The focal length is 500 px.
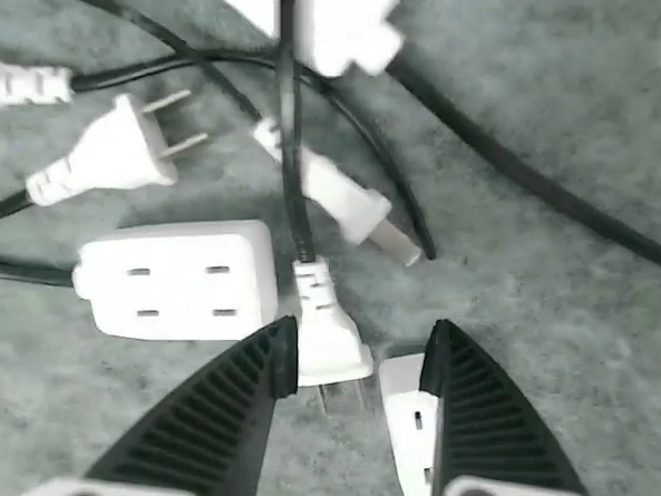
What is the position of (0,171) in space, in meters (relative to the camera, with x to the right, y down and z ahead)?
(-0.098, -0.023, 0.149)

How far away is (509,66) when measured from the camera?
0.143 metres

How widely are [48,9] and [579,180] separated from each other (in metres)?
0.158

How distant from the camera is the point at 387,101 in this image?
0.477 ft

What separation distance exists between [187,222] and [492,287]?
9.7 centimetres

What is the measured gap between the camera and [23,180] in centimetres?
15.0

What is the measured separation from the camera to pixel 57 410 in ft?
0.562

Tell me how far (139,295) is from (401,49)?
10.1cm

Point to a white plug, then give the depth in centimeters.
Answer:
[329, 333], 15.7 centimeters

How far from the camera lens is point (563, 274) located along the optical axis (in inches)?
6.26

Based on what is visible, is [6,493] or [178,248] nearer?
[178,248]

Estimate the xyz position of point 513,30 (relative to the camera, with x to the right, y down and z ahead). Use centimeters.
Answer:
(5.0, -6.0, 14.1)

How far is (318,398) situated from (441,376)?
0.245ft

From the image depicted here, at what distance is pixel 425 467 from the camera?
0.526 ft

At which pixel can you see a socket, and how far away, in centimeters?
(178,279), 14.2 centimeters

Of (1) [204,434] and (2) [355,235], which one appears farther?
(2) [355,235]

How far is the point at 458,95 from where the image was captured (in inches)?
5.72

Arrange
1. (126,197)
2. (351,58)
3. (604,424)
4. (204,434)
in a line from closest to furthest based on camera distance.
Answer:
(204,434)
(351,58)
(126,197)
(604,424)

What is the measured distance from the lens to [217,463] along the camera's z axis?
0.279 ft
